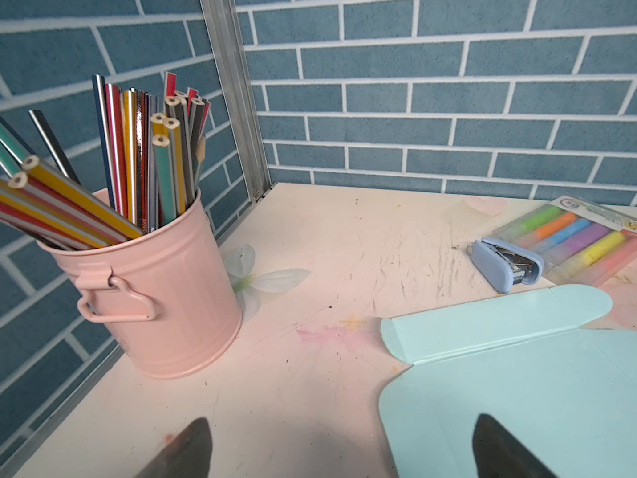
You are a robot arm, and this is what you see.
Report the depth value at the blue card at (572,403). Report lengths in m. 0.185 m
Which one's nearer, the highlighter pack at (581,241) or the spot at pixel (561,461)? the spot at pixel (561,461)
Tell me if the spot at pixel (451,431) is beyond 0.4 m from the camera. no
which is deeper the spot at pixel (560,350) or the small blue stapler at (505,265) the small blue stapler at (505,265)
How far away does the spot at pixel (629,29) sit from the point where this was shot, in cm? 31.1 cm
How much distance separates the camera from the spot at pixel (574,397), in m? 0.188 m
